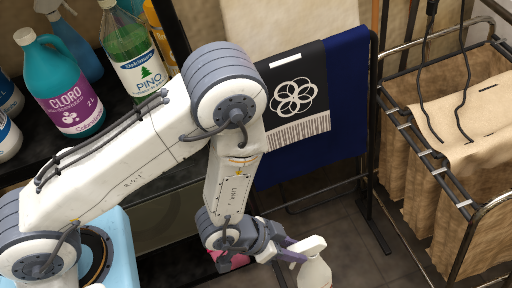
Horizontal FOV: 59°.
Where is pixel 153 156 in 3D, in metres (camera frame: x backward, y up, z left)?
(-0.552, -0.015, 0.125)

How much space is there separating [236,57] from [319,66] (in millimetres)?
669

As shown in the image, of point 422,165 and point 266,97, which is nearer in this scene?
point 266,97

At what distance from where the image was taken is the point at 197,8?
143.0 cm

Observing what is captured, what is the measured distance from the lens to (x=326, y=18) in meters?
1.399

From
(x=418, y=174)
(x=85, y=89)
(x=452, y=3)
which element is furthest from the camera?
(x=452, y=3)

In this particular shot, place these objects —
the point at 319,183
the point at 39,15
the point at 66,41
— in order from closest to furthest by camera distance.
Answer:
1. the point at 66,41
2. the point at 39,15
3. the point at 319,183

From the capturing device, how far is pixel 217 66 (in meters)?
0.510

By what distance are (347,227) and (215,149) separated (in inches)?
56.73

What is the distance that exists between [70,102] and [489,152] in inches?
42.86

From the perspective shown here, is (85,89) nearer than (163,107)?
No

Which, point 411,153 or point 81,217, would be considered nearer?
point 81,217

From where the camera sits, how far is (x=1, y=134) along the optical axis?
1.100m

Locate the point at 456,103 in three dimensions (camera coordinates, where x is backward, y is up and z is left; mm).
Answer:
(-1333, 119, -591)

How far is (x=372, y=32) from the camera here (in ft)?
3.793

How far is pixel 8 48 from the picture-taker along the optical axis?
1329mm

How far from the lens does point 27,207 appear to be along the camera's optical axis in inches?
22.53

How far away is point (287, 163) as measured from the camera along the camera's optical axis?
55.89 inches

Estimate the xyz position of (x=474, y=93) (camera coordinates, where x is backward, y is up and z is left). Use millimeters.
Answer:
(-1339, 150, -648)

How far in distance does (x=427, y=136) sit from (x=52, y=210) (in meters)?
1.064

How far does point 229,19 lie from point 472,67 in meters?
0.855

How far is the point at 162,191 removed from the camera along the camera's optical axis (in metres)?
1.298

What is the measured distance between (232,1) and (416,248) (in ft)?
3.967
